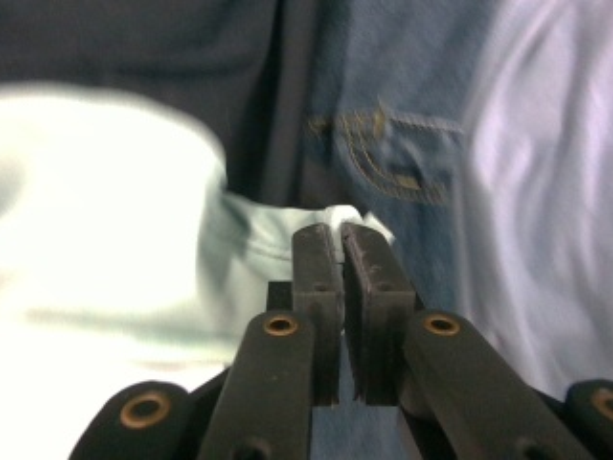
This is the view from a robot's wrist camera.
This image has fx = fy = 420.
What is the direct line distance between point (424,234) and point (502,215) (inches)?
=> About 1.4 inches
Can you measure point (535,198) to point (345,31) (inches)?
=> About 4.6 inches
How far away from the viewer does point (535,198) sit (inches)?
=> About 7.3 inches
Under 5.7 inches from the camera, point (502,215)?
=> No
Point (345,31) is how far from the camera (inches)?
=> About 7.9 inches
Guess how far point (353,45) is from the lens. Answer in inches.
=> About 7.9 inches
